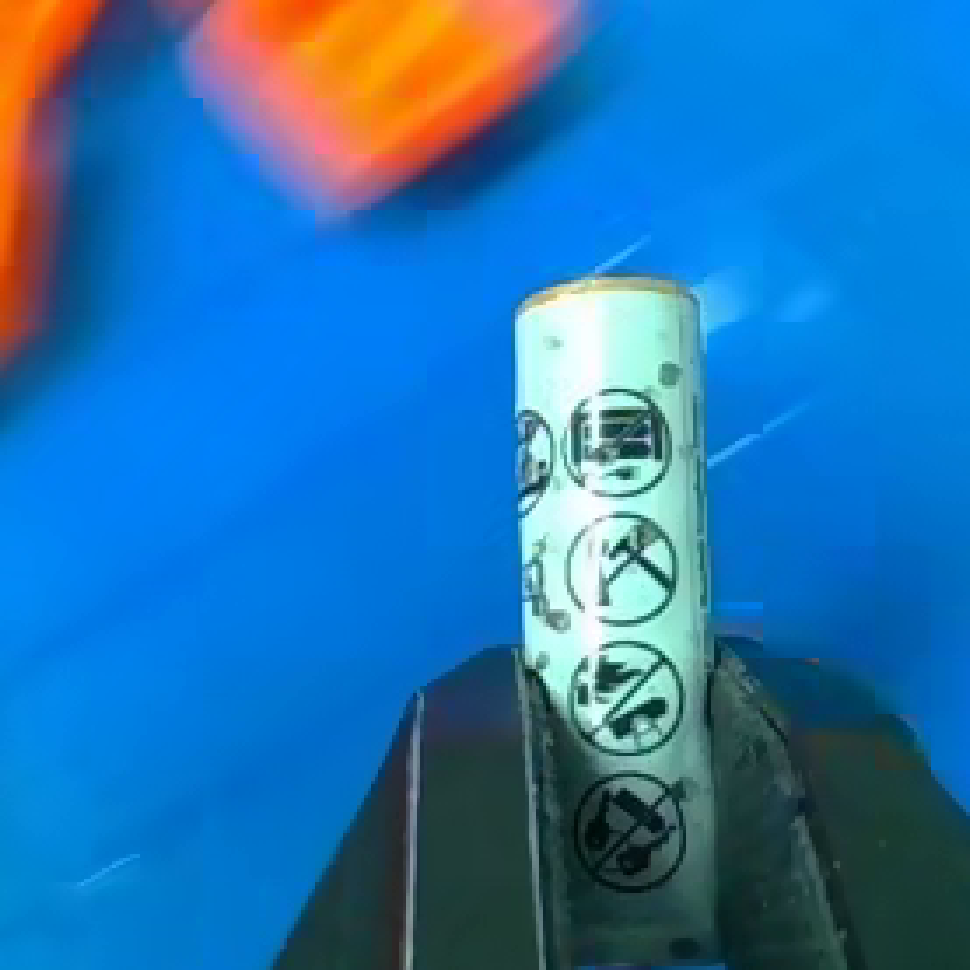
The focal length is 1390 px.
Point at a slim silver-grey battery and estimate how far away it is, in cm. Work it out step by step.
Position in the image: (618, 646)
Opposite edges: (605, 277), (628, 963)
Span in the image = √((628 - 605)² + (963 - 277)²) = 686 px
Actual span ≈ 4.6 cm
Depth = focal length × actual span / span in the image = 1390 × 4.6 / 686 = 9.3 cm
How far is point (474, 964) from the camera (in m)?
0.065
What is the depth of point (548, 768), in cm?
8.6
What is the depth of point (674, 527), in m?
0.093
